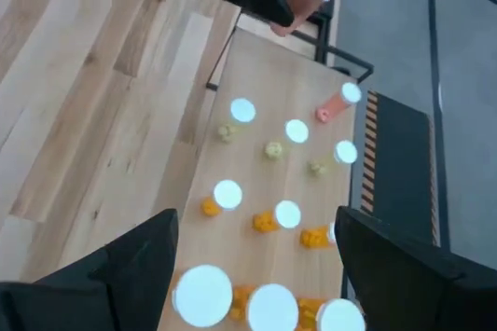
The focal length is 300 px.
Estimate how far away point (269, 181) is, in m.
0.35
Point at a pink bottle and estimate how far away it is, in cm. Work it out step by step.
Pixel: (349, 96)
Opposite edges: (320, 121), (357, 86)
Apparent size = √((357 - 320)² + (121 - 86)²) = 51 px
Real size ≈ 6.4 cm
Distance from the camera = focal length · real size / apparent size = 300 · 6.4 / 51 = 37.6 cm
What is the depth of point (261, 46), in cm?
41.2
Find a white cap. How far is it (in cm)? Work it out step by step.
Pixel: (201, 294)
Opposite edges: (182, 317), (225, 274)
Apparent size = √((225 - 182)² + (317 - 274)²) = 61 px
Real size ≈ 4.4 cm
Distance from the camera = focal length · real size / apparent size = 300 · 4.4 / 61 = 21.6 cm
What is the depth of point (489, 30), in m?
2.70
